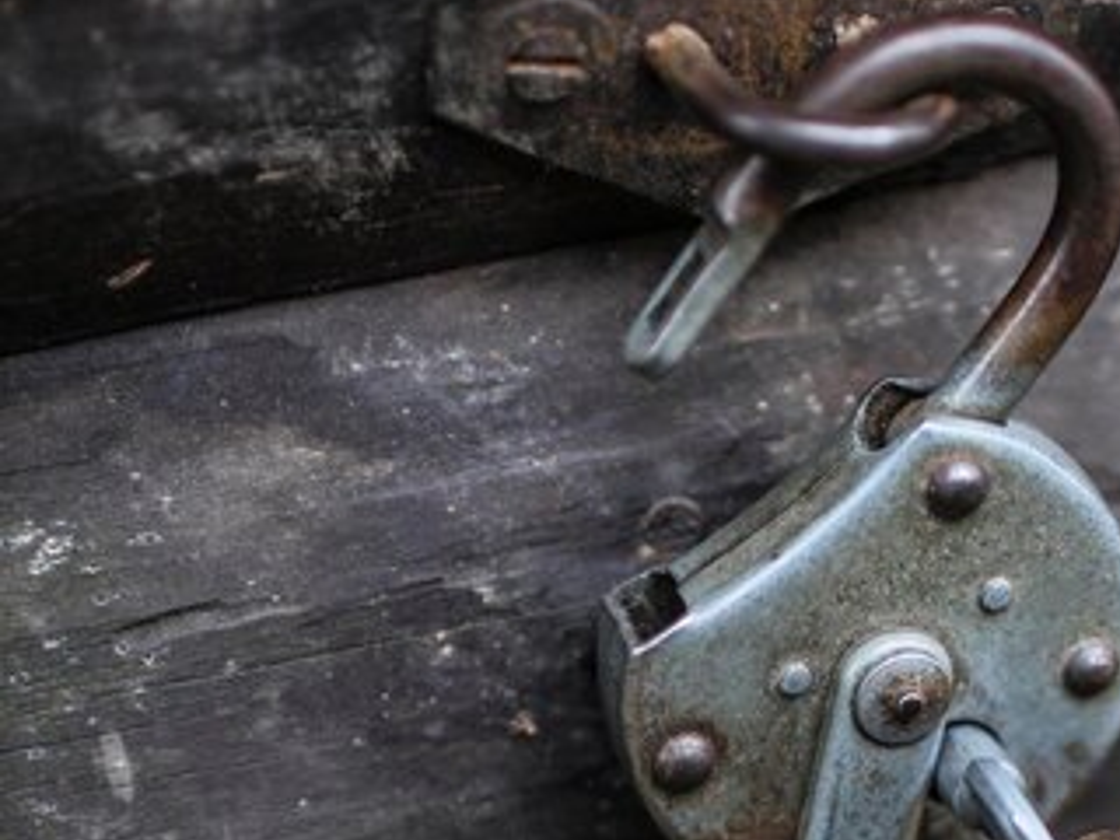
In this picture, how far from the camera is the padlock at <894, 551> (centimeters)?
46.6 cm.

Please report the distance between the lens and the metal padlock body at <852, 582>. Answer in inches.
18.4 in.

